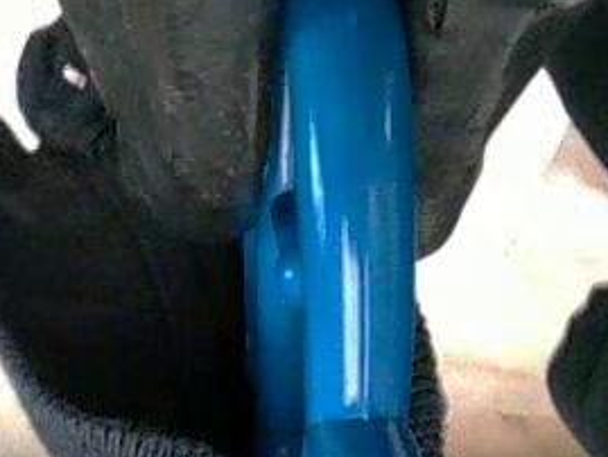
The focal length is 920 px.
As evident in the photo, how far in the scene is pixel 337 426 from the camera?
71 millimetres

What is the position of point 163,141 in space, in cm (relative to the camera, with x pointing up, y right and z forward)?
(0.7, -1.1, 7.1)

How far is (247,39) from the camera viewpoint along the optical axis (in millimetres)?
63

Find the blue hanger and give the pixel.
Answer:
(337, 308)

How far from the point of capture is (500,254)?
1014 mm

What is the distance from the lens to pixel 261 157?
0.073m

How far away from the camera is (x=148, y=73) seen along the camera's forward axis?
0.066 m

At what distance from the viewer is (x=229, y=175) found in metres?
0.074

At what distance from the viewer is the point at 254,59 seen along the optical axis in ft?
0.211

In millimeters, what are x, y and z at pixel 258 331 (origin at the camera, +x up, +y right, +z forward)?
(-10, -4, 89)

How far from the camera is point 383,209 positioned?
0.213 feet
